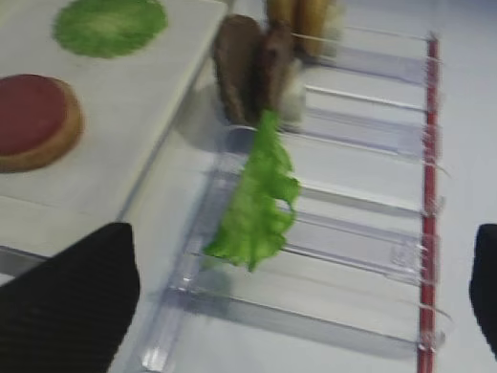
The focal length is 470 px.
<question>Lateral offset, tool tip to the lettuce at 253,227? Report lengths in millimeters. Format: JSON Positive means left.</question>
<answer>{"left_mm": 33}</answer>
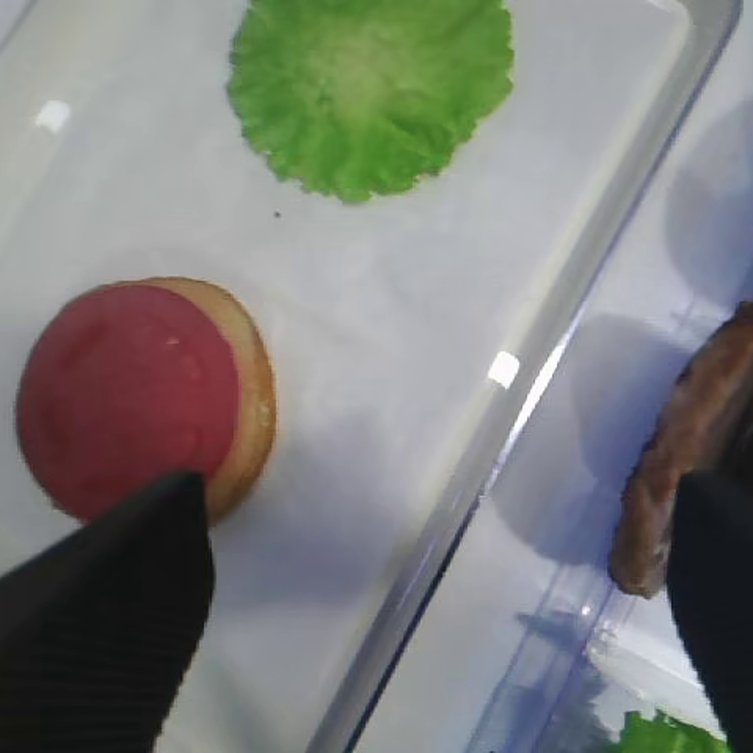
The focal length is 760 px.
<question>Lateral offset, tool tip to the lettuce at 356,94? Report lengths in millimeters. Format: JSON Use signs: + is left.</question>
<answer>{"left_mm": 35}</answer>
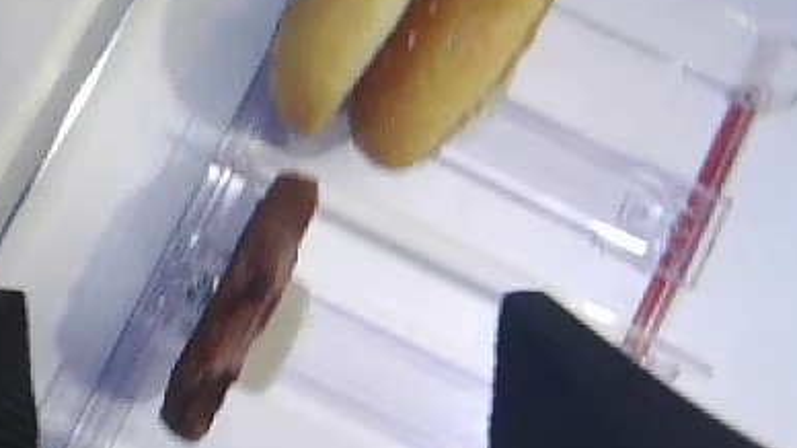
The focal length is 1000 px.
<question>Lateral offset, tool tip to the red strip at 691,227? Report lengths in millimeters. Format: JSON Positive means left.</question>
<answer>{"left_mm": -161}</answer>
